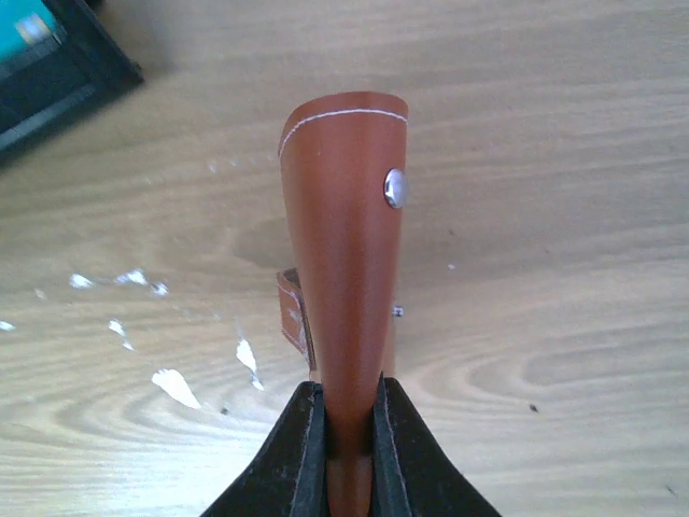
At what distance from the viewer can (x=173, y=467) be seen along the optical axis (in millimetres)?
184

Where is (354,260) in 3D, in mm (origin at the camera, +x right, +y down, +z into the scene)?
(2, 0, 77)

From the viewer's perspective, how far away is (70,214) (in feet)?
0.608

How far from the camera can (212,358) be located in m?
0.184

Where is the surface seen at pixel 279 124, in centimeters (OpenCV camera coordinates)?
(-2.9, -6.0, 18.5)

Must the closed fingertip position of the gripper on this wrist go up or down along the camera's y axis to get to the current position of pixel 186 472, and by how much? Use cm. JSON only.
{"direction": "down", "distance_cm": 6.0}

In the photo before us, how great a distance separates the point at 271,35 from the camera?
18.6 centimetres

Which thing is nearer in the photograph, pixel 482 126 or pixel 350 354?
pixel 350 354

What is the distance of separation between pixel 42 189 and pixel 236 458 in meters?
0.147

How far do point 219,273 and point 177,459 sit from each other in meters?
0.084

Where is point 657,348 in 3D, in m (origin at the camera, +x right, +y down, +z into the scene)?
(0.137, 0.039, 0.184)

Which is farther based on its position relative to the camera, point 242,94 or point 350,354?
point 242,94

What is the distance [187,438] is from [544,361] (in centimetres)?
16.0

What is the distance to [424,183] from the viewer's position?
185 millimetres

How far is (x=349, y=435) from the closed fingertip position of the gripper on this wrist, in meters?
0.017

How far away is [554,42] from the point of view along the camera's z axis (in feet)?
0.608

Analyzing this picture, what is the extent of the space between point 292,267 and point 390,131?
0.118 metres

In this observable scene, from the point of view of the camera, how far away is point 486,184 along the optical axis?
7.27 inches

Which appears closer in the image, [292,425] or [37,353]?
[292,425]

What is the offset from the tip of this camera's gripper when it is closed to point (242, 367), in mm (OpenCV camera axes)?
(-46, 14, 89)

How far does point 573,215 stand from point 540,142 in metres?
0.035

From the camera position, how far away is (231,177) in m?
0.185

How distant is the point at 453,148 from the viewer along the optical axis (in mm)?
185

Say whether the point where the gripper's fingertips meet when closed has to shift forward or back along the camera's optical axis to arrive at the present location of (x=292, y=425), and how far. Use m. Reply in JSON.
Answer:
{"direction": "back", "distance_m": 0.025}

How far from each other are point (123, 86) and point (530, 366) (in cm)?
20.2
